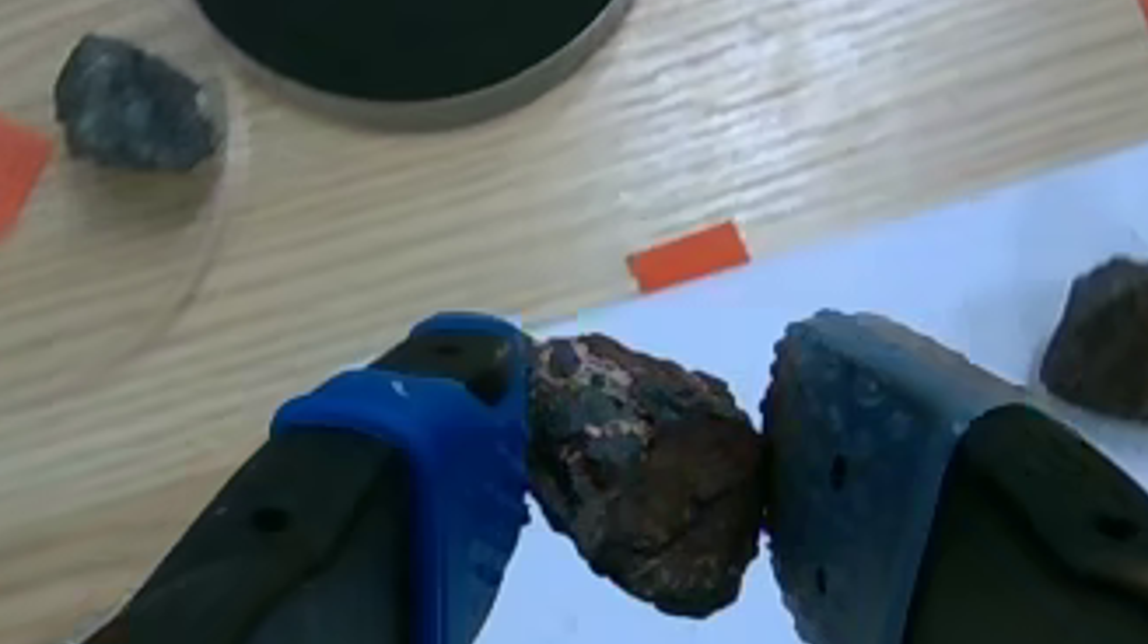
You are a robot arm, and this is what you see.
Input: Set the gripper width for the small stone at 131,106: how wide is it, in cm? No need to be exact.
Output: 2 cm
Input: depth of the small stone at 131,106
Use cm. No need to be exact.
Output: 23 cm
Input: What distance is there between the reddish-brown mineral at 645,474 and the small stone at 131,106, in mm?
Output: 131 mm
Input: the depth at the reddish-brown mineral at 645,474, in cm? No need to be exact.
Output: 14 cm
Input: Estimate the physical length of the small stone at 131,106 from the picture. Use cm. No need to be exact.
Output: 3 cm
